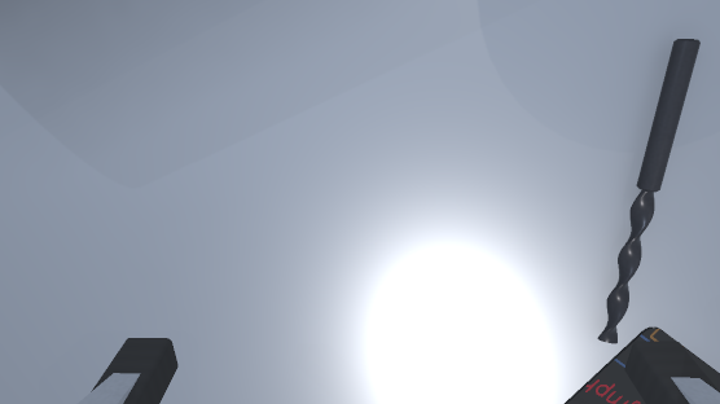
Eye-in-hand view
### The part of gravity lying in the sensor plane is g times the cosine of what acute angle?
73 deg

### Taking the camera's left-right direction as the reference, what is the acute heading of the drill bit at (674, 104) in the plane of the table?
86 deg

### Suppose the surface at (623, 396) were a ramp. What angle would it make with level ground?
0 deg

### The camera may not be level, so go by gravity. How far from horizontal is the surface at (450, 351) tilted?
0 deg

